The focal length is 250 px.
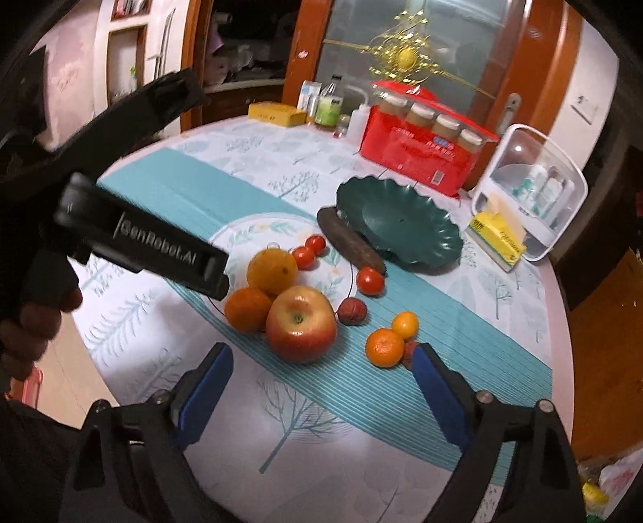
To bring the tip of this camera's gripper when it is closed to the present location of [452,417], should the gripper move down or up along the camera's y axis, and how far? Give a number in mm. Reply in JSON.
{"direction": "down", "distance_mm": 17}

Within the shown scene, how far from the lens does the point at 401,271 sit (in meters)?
0.342

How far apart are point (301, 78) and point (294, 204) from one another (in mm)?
680

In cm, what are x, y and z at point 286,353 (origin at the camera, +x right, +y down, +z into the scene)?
(-3.1, 6.6, 20.4)

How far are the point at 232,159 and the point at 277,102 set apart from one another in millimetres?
1702

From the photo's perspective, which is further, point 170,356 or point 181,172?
point 181,172

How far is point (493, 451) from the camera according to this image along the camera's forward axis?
1.77 inches

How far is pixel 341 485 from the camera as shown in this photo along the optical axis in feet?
0.520

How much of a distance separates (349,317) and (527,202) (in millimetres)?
529

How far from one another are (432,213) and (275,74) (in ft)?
6.326

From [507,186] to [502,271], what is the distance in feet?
0.898

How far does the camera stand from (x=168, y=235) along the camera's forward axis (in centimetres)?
8.5

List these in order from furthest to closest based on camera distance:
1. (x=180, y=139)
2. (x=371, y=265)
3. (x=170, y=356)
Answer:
(x=180, y=139)
(x=371, y=265)
(x=170, y=356)

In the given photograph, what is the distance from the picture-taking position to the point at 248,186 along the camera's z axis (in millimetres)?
406

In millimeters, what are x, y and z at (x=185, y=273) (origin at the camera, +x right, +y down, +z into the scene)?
(-57, -1, 92)

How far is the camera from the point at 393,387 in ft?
0.756

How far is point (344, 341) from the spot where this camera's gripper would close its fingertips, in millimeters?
133

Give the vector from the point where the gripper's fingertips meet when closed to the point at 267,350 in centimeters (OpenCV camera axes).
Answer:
(-5.5, 3.7, 10.3)

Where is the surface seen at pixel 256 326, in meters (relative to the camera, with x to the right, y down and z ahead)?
(-0.062, 0.048, 0.226)

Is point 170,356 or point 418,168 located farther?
point 418,168

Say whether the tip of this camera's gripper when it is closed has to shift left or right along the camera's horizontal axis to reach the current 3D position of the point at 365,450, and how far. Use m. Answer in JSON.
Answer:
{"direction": "right", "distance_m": 0.039}

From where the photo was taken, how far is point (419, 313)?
0.985 ft

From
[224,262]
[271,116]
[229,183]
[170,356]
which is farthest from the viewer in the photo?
[271,116]

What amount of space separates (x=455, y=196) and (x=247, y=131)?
2.017 feet

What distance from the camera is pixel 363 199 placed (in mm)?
435

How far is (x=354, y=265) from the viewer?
0.331 metres
